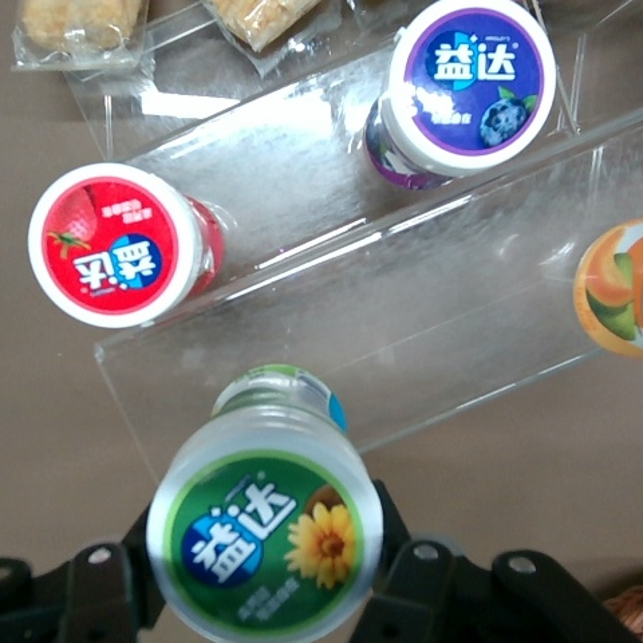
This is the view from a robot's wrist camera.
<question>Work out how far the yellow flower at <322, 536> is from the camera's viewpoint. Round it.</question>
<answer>11 centimetres.</answer>
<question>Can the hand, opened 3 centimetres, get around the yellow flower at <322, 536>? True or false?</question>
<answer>True</answer>
